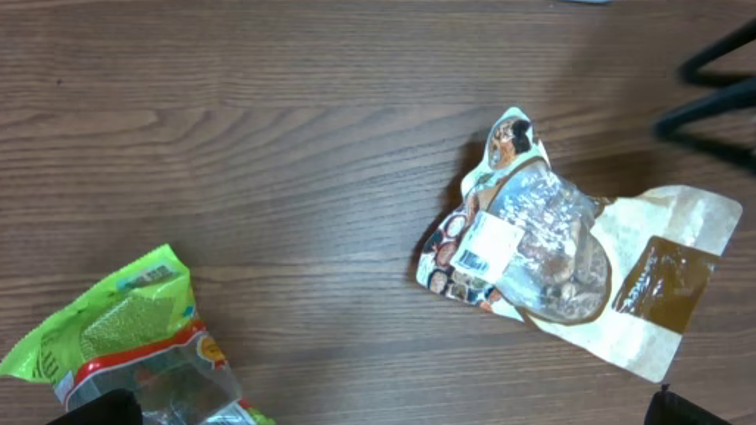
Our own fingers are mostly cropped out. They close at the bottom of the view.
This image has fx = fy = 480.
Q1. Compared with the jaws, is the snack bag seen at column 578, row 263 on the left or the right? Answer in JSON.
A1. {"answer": "right"}

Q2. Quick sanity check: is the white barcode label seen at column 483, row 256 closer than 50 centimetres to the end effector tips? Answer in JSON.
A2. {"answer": true}

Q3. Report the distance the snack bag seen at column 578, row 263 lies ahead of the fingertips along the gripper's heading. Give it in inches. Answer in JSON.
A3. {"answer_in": 10.2}

